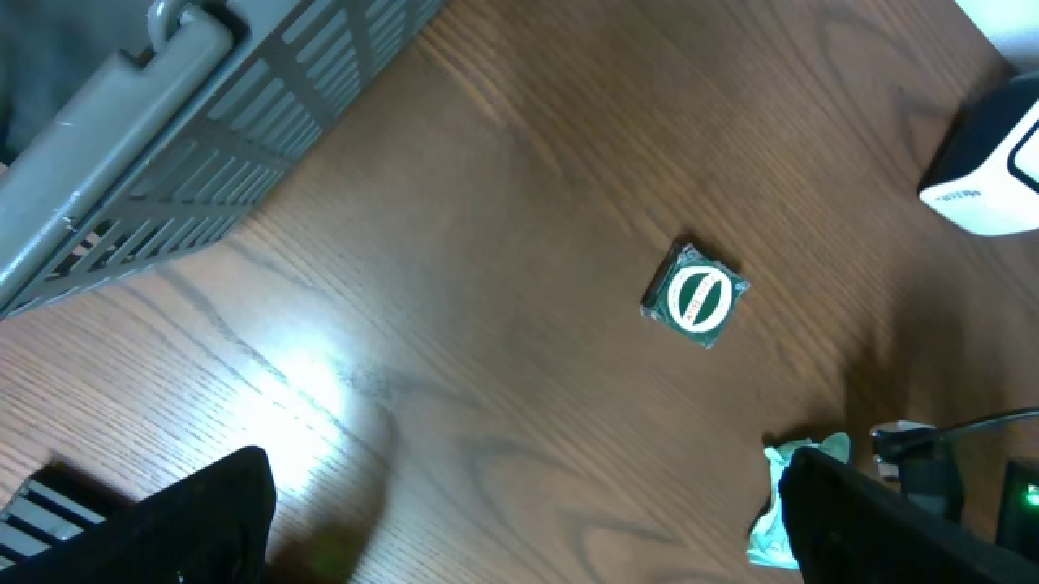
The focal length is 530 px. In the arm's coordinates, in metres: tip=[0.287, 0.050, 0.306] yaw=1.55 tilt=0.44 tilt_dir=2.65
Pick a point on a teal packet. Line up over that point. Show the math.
Teal packet: at (694, 292)
Going straight down, the gripper lands at: (436, 309)
Gap right in the picture ≈ 0.198 m
Gap up in the picture ≈ 0.014 m
Picture right, in the arm's axes = (cos(yaw), sin(yaw)) = (cos(1.55), sin(1.55)) = (0.021, 1.000)
Picture up, in the arm's axes = (-sin(yaw), cos(yaw)) = (-1.000, 0.021)
Move = gap right × picture right + gap up × picture up = 0.198 × (0.021, 1.000) + 0.014 × (-1.000, 0.021) = (-0.010, 0.198) m
Target = tip + move = (0.287, 0.050) + (-0.010, 0.198) = (0.277, 0.248) m
Length of the move = √((-0.010)² + 0.198²) = 0.198 m
Lined up before the move (within 0.02 m)? 0.198 ≥ 0.02, so no
